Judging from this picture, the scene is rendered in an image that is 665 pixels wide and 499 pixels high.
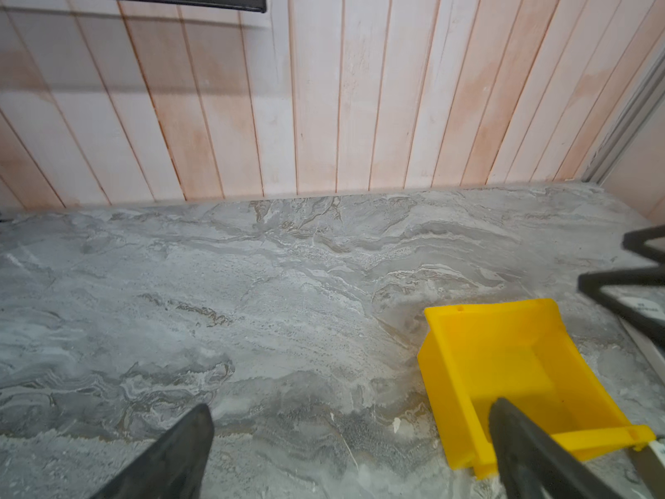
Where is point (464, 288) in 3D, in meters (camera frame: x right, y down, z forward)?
(0.186, 0.052, 0.382)

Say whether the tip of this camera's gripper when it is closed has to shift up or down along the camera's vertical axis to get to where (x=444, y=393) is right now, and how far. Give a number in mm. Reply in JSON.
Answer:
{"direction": "down", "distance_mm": 67}

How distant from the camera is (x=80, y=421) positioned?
0.867 ft

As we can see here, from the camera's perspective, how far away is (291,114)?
47.6 centimetres

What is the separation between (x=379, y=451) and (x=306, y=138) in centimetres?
44.5

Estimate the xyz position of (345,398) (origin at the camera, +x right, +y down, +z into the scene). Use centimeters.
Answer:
(1.4, 14.0, 27.9)

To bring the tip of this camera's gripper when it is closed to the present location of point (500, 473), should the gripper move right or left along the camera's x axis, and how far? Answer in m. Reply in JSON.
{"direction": "right", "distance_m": 0.047}

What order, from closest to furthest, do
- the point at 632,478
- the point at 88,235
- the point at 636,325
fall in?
the point at 636,325
the point at 632,478
the point at 88,235

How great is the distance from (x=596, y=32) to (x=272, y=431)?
0.756 metres

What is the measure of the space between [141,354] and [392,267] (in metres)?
0.316

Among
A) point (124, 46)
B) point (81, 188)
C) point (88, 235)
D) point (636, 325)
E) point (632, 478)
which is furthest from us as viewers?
point (81, 188)

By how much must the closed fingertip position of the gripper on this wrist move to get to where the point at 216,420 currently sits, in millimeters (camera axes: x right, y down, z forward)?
(-112, 95, 172)

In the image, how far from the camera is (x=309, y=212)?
48.8cm

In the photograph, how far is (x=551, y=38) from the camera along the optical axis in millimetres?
463

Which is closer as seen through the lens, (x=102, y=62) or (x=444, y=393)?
(x=444, y=393)

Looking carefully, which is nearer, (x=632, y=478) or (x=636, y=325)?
(x=636, y=325)

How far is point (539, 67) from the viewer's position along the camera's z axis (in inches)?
19.30

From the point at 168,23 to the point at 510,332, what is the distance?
551mm

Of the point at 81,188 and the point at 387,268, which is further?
the point at 81,188

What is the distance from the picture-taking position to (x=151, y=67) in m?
0.411

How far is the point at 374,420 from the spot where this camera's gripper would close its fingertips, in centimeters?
20.3

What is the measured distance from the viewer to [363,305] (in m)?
0.358

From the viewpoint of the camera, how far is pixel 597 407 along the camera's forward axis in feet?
0.783

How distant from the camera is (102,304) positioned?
352 mm

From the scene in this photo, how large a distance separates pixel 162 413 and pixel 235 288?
144 millimetres

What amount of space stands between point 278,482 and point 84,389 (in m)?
0.207

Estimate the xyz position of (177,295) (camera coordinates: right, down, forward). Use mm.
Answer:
(-191, 54, 362)
